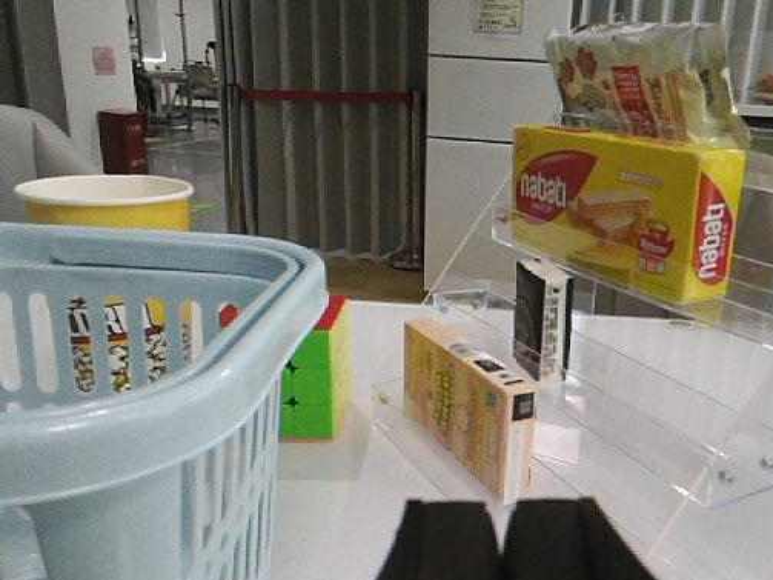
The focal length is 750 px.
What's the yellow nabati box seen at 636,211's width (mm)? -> 91 mm
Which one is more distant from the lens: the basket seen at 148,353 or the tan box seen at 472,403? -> the tan box
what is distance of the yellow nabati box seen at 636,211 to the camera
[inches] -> 18.8 in
